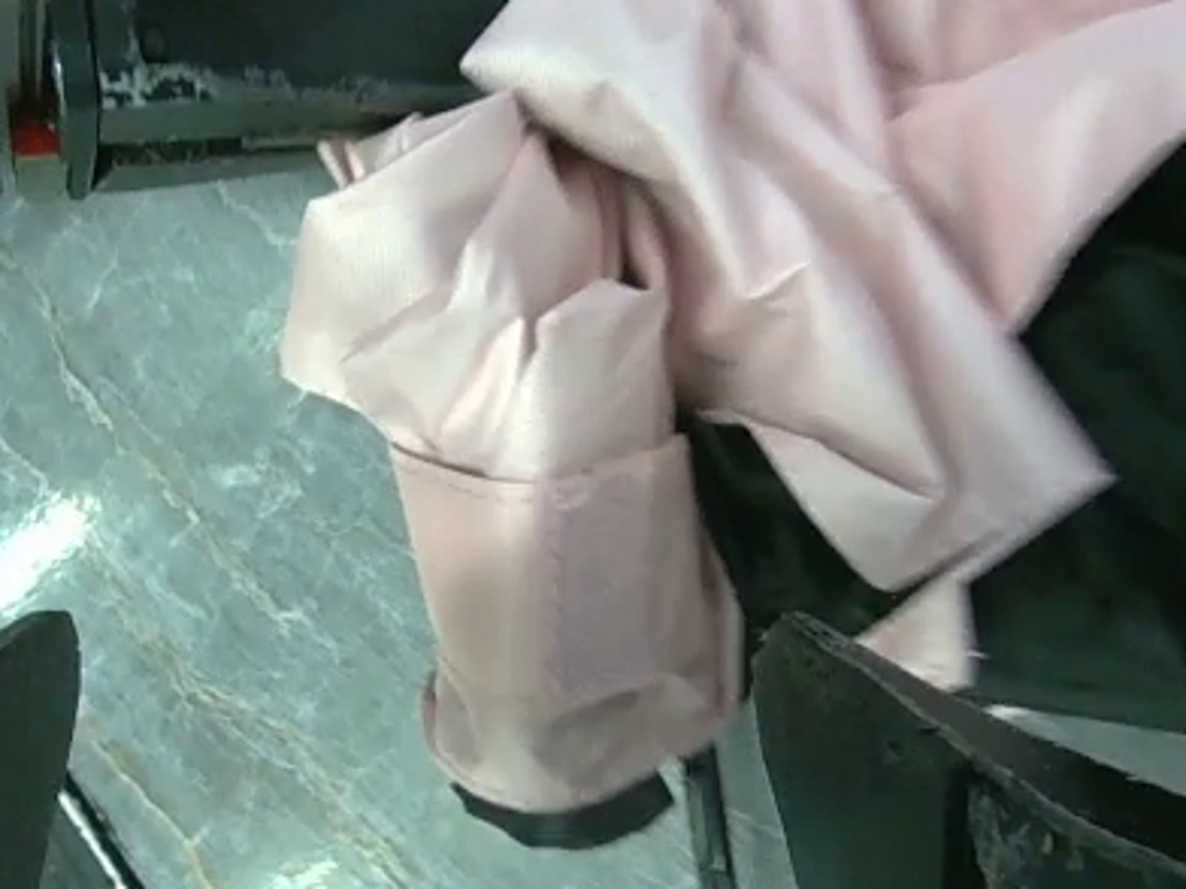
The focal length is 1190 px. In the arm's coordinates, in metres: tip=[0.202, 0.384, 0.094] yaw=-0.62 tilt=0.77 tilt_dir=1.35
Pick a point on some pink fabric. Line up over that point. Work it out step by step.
Pink fabric: pixel (848, 37)
Going straight down, the gripper lands at: (433, 627)
Error right in the picture ≈ 0.047 m
Error up in the picture ≈ 0.075 m
Picture right, in the arm's axes = (cos(yaw), sin(yaw)) = (cos(-0.62), sin(-0.62)) = (0.814, -0.581)
Picture up, in the arm's axes = (-sin(yaw), cos(yaw)) = (0.581, 0.814)
Move = error right × picture right + error up × picture up = 0.047 × (0.814, -0.581) + 0.075 × (0.581, 0.814) = (0.082, 0.034) m
Target = tip + move = (0.202, 0.384) + (0.082, 0.034) = (0.284, 0.418) m
Length of the move = √(0.082² + 0.034²) = 0.089 m
Already lined up (within 0.02 m)? 0.089 ≥ 0.02, so no
